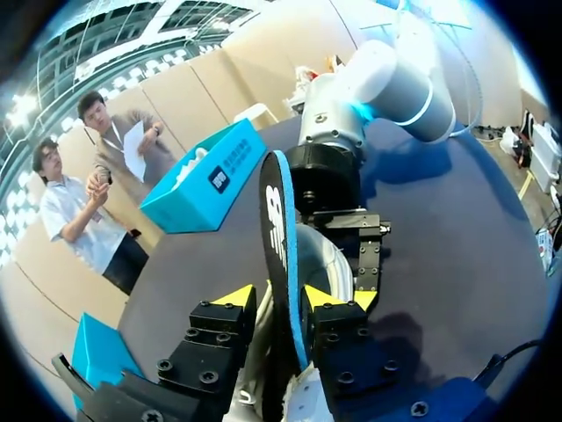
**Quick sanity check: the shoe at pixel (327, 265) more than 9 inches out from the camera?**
No

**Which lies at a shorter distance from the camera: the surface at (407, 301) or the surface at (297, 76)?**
The surface at (407, 301) is closer to the camera.

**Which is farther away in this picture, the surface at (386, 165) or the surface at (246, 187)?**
The surface at (246, 187), it's more distant.

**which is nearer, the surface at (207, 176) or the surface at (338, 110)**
The closer one is the surface at (338, 110).

